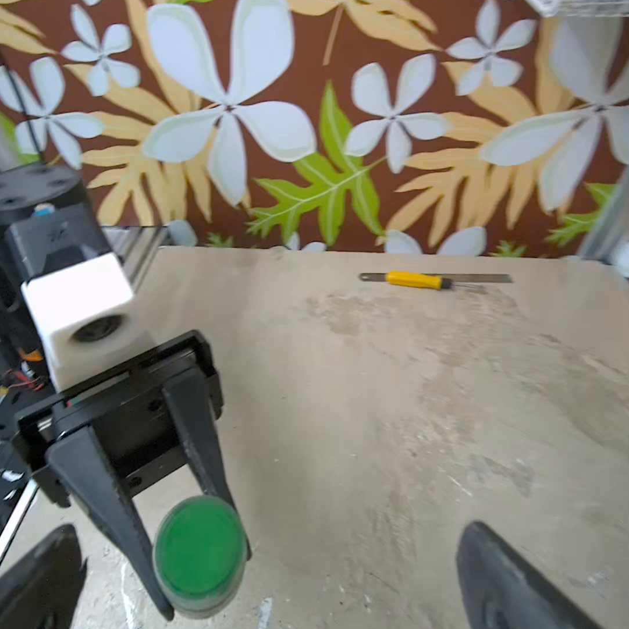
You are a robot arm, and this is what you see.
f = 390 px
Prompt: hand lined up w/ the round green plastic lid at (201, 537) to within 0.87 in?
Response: Nope.

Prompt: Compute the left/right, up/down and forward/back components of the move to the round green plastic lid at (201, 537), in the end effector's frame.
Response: Left: 1.0 in / down: 1.6 in / forward: 1.2 in.

